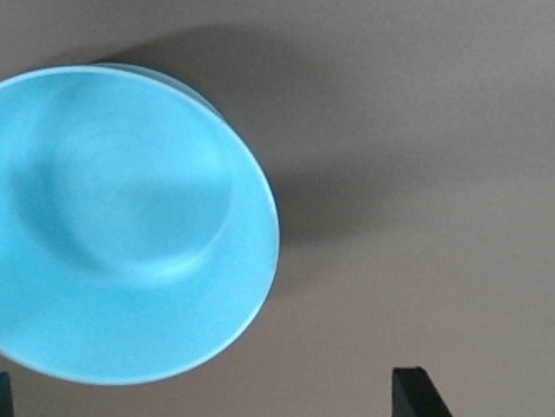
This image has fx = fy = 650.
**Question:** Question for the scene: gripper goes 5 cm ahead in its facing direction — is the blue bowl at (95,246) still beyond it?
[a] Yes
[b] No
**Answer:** a

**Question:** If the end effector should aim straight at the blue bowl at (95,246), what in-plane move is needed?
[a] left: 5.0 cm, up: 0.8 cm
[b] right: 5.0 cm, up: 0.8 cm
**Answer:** a

